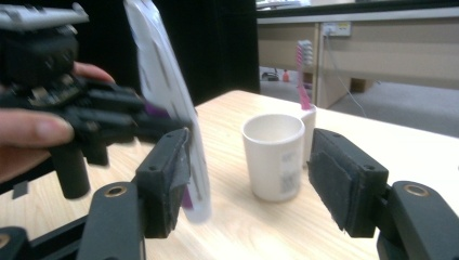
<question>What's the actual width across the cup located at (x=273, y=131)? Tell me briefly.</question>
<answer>Looks like 6.7 cm.</answer>
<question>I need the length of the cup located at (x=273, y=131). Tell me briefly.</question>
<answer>Approximately 11.3 cm.</answer>
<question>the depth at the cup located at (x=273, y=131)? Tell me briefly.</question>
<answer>That's 32.7 cm.</answer>
